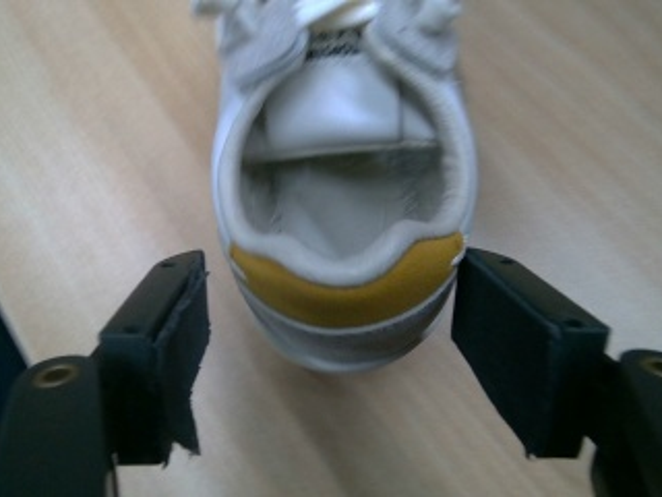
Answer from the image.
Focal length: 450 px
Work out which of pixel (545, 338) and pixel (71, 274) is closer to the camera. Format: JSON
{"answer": "pixel (545, 338)"}

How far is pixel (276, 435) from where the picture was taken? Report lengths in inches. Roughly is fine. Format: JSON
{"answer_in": 5}

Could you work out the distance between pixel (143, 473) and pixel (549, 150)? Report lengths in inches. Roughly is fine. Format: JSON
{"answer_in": 7}

